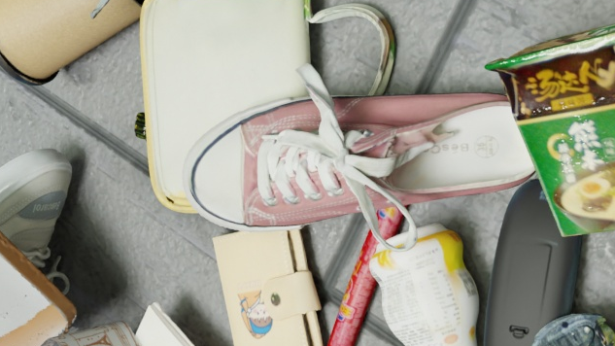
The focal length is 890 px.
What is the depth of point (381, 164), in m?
0.516
